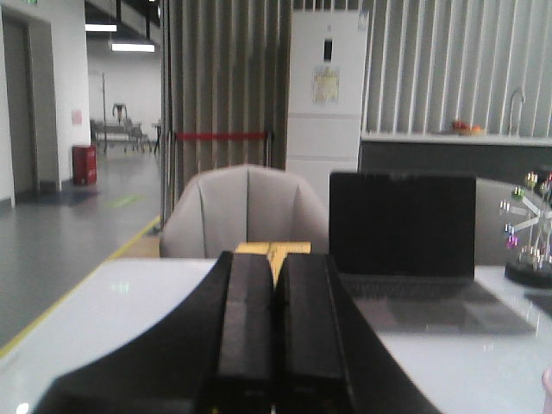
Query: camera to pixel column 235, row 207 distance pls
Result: 48.3 inches
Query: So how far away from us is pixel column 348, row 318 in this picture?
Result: 3.5 inches
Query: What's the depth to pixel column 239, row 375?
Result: 2.8 inches
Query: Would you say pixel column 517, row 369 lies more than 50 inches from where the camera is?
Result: no
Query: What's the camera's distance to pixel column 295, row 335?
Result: 3.2 inches
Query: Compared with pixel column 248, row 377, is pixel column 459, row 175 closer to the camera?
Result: no
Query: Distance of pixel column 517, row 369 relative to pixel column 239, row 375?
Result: 24.3 inches
